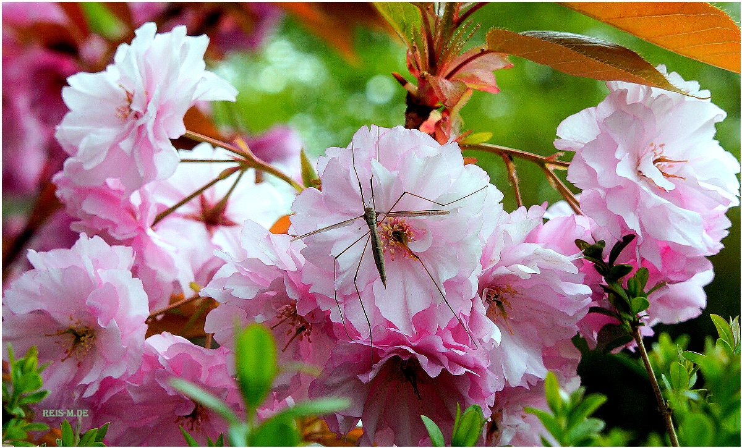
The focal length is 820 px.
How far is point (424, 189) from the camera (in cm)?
17.2
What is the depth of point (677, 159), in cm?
19.7
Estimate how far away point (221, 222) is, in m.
0.248
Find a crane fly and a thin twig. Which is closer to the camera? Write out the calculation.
Crane fly: pixel (389, 235), depth ≈ 18.1 cm
Thin twig: pixel (245, 157), depth ≈ 22.1 cm
Depths: 18.1 < 22.1
Closer: crane fly
